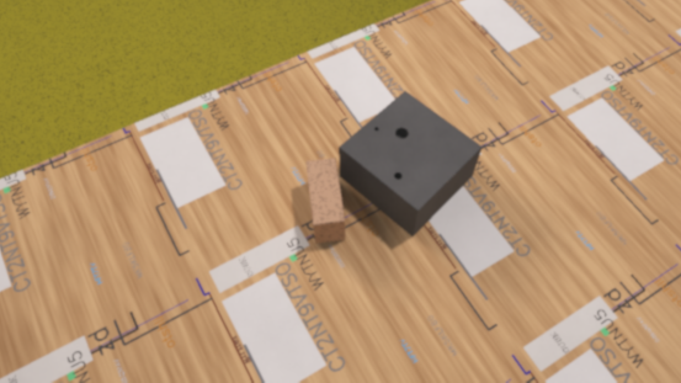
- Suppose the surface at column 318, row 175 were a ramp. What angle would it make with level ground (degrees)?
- 0°.
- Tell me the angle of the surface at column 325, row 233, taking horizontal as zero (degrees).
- 90°.
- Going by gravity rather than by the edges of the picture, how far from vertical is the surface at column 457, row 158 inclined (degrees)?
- 89°.
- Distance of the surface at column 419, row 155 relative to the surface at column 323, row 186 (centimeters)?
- 8.7 centimeters.
